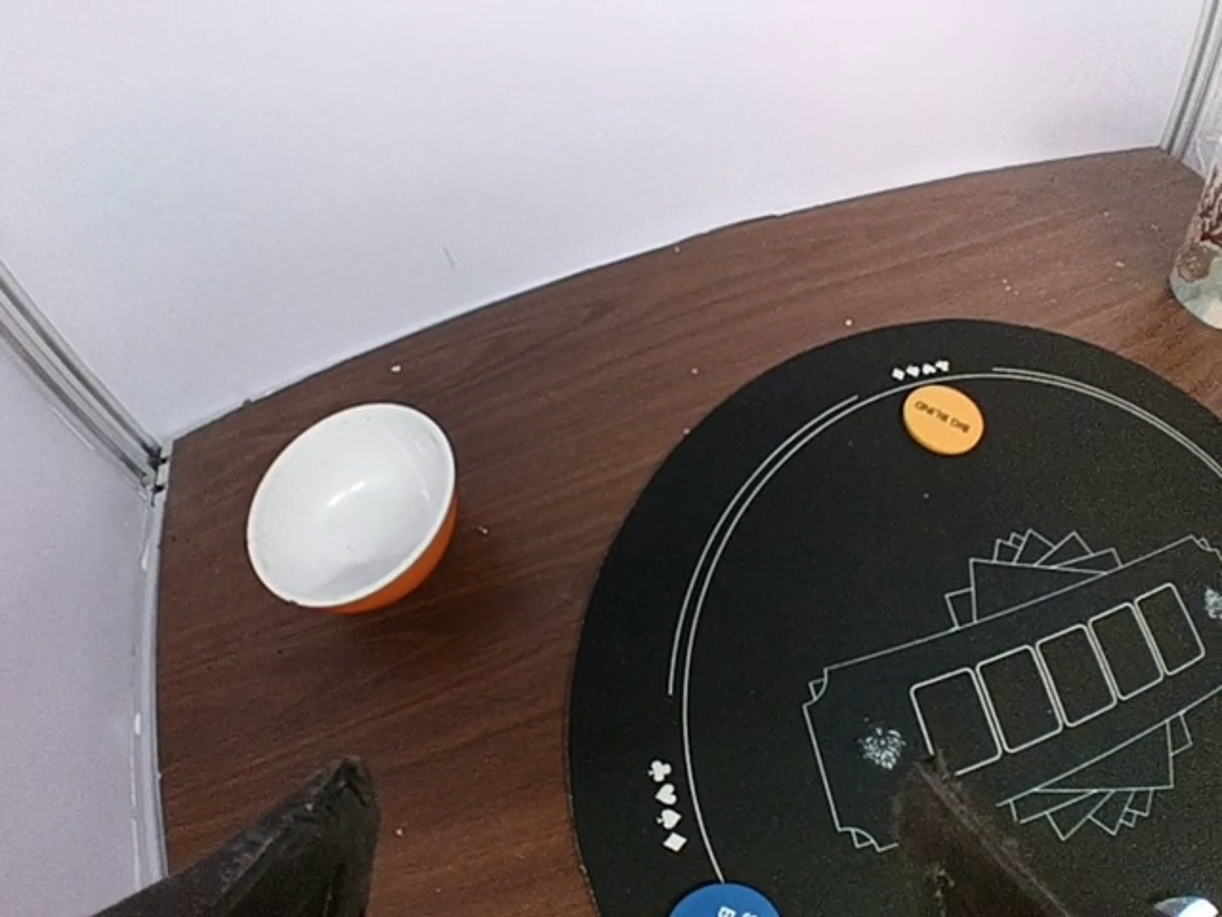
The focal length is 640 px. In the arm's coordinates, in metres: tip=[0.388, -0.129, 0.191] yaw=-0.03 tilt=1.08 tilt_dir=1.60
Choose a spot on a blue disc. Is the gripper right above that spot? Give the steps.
Blue disc: pixel (728, 893)
Spot straight below the gripper: (688, 860)
Error right in the picture ≈ 0.016 m
Error up in the picture ≈ -0.016 m
Picture right, in the arm's axes = (cos(yaw), sin(yaw)) = (cos(-0.03), sin(-0.03)) = (1.000, -0.030)
Picture up, in the arm's axes = (-sin(yaw), cos(yaw)) = (0.030, 1.000)
Move = error right × picture right + error up × picture up = 0.016 × (1.000, -0.030) + (-0.016) × (0.030, 1.000) = (0.016, -0.016) m
New position = tip + move = (0.388, -0.129) + (0.016, -0.016) = (0.404, -0.145) m
Distance to move = √(0.016² + (-0.016)²) = 0.023 m
Lined up (within 0.02 m)? 0.023 ≥ 0.02, so no
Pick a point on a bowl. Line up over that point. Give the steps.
Bowl: pixel (350, 526)
Spot straight below the gripper: (688, 860)
Error right in the picture ≈ -0.177 m
Error up in the picture ≈ 0.163 m
Picture right, in the arm's axes = (cos(yaw), sin(yaw)) = (cos(-0.03), sin(-0.03)) = (1.000, -0.030)
Picture up, in the arm's axes = (-sin(yaw), cos(yaw)) = (0.030, 1.000)
Move = error right × picture right + error up × picture up = -0.177 × (1.000, -0.030) + 0.163 × (0.030, 1.000) = (-0.172, 0.168) m
New position = tip + move = (0.388, -0.129) + (-0.172, 0.168) = (0.216, 0.039) m
Distance to move = √((-0.172)² + 0.168²) = 0.240 m
Lined up already (within 0.02 m)? 0.240 ≥ 0.02, so no
